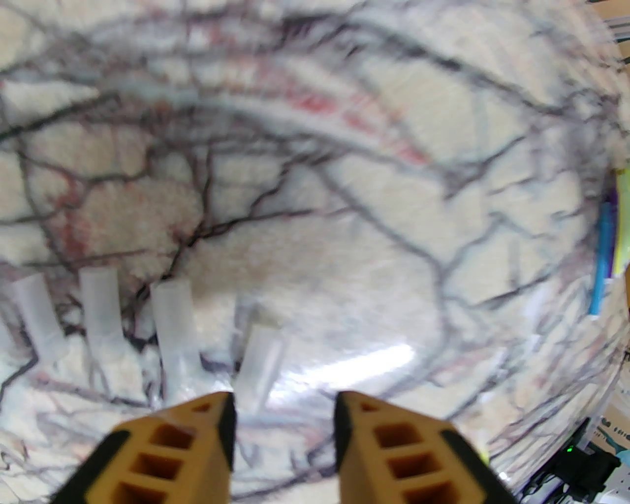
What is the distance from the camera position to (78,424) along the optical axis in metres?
0.116

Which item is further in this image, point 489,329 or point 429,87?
point 489,329

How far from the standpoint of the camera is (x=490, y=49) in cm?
14.1

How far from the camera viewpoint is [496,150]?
14.8cm

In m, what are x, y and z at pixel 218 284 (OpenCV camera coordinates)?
(-0.026, 0.016, 0.124)

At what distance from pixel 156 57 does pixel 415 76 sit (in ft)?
0.377

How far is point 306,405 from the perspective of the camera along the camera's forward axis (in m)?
0.141

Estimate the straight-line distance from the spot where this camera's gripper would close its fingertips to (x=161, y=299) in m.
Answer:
0.052

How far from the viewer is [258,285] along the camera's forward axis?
128 millimetres

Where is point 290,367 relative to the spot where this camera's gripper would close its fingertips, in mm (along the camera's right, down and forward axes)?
(7, 9, 44)

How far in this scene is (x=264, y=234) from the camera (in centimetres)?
12.5

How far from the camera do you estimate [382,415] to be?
0.231ft

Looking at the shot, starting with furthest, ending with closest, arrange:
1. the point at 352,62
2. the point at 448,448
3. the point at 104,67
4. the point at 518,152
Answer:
the point at 518,152 → the point at 352,62 → the point at 104,67 → the point at 448,448

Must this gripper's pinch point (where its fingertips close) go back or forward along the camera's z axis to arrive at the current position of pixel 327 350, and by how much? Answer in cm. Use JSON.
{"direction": "forward", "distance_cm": 4.7}

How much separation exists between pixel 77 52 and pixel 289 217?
0.383 feet

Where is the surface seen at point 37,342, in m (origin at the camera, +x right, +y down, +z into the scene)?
(-0.102, 0.042, 0.100)

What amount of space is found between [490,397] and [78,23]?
12.76 inches

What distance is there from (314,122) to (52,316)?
133 millimetres

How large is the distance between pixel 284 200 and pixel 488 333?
148 millimetres

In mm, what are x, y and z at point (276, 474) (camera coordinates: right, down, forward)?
(-5, 127, 144)

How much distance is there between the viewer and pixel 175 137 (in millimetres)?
113

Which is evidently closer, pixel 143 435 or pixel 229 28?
pixel 143 435

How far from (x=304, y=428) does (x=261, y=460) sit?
0.030 meters

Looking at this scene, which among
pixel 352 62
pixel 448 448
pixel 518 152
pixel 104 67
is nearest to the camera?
pixel 448 448

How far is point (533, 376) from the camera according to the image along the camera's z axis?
0.191m

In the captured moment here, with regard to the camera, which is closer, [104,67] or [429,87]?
[104,67]

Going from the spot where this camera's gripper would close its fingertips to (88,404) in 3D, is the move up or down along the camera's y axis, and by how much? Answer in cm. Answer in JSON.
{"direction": "down", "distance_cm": 3.0}
